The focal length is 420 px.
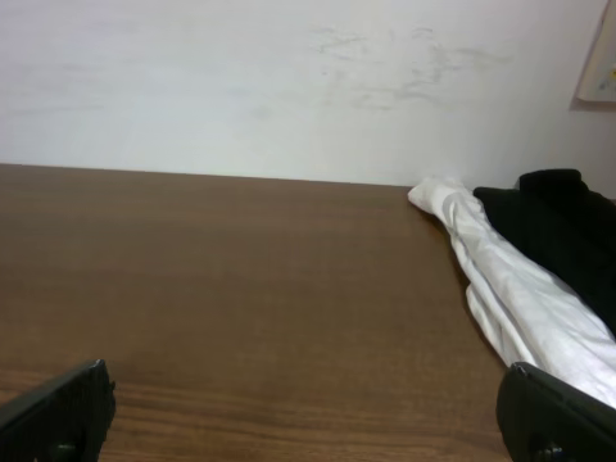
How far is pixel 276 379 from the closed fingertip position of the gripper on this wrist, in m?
0.225

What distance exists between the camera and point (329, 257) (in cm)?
45.2

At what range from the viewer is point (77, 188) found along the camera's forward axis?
57.4 cm

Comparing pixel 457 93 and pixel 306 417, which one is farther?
pixel 457 93

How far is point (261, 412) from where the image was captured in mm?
281

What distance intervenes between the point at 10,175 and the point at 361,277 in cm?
53.2

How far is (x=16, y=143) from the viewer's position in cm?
61.8

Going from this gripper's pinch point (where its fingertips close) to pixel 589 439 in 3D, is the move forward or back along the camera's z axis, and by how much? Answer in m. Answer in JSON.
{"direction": "back", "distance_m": 0.028}

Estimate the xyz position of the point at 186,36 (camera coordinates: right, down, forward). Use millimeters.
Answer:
(-158, -253, 538)

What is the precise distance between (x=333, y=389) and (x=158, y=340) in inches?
5.70

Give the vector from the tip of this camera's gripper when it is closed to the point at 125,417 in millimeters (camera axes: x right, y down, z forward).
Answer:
(-120, 89, 177)

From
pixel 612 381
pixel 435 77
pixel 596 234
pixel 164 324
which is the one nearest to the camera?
pixel 612 381

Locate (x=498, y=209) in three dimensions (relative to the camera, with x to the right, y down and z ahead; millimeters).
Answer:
(242, -27, 528)

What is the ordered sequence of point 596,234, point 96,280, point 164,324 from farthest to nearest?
point 596,234 > point 96,280 > point 164,324

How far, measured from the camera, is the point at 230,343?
335mm

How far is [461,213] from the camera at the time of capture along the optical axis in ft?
1.609

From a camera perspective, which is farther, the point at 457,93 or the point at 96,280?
the point at 457,93

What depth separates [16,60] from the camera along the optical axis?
55.9 centimetres

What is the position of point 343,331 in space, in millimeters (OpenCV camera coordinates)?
(30, 85, 353)

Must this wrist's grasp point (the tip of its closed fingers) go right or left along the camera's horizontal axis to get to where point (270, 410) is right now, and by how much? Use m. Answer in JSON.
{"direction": "left", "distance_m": 0.025}

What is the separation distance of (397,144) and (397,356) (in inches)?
13.97

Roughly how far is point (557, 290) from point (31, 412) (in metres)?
0.419

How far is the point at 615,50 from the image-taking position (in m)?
0.520

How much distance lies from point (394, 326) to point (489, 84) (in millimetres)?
380

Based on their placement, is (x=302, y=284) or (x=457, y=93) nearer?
(x=302, y=284)

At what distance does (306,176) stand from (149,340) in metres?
0.365

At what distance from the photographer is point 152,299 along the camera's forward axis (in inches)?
14.81
